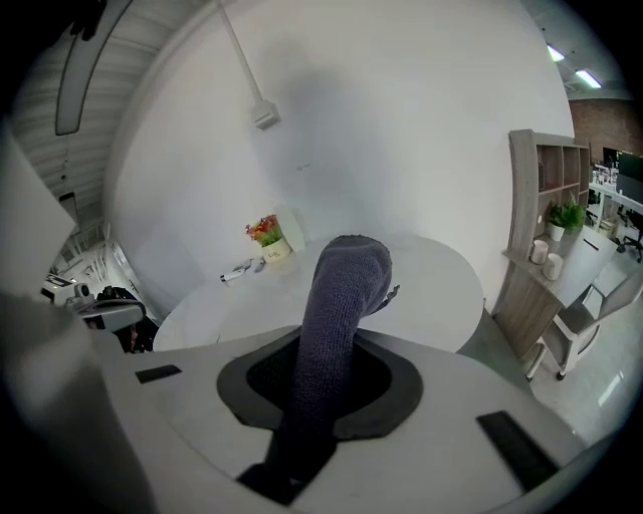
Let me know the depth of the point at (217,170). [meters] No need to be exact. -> The point at (217,170) sits 0.60 meters from the camera.
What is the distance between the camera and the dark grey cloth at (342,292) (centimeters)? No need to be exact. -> The depth of the dark grey cloth at (342,292) is 9 centimeters.
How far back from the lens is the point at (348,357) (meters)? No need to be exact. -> The estimated depth of the point at (348,357) from the camera is 0.08 meters.
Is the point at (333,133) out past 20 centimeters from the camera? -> yes
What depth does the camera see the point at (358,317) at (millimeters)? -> The distance from the camera to the point at (358,317) is 85 millimeters.
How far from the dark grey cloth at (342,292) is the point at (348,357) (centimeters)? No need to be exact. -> Measured point to point, the point at (348,357) and the dark grey cloth at (342,292) are 4 centimeters apart.
